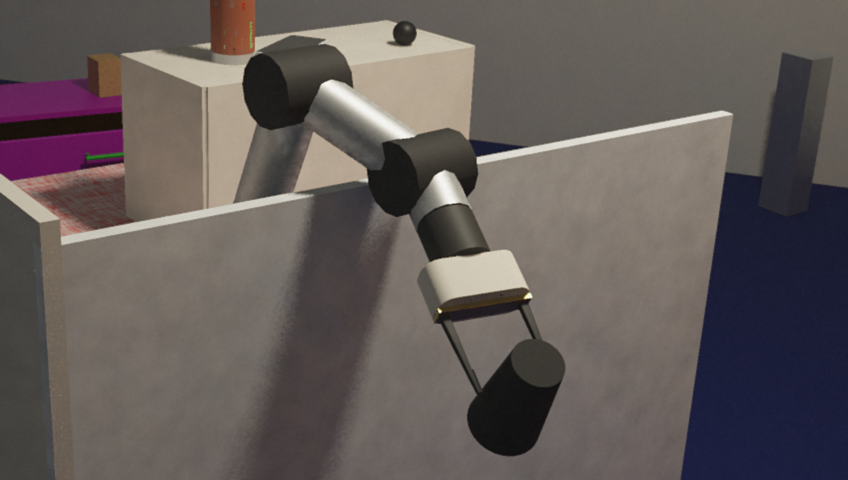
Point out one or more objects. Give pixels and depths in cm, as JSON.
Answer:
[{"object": "ball", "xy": [404, 33], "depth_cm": 205.7}]

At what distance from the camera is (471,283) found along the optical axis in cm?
127.6

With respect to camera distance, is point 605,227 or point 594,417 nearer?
point 605,227

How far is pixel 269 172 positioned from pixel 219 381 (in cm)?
23.9

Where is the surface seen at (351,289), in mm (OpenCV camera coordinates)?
(-83, 57, 1455)

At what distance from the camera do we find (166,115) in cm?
186.0

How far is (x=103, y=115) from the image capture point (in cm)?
331.6

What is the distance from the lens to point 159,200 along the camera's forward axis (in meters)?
1.93

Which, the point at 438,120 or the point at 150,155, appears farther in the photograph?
the point at 438,120

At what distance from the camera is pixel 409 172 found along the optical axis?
133.4 centimetres

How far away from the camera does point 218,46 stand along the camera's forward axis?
1.89m

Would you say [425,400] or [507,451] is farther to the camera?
[425,400]

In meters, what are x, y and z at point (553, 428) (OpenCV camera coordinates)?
(0.180, 0.262, 1.766)

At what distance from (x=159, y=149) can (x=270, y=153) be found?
0.54 meters

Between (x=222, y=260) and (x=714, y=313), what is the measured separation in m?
2.56

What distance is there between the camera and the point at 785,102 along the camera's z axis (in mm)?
4374

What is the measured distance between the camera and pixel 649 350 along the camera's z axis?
184.6 cm

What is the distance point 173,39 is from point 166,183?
3.59 m
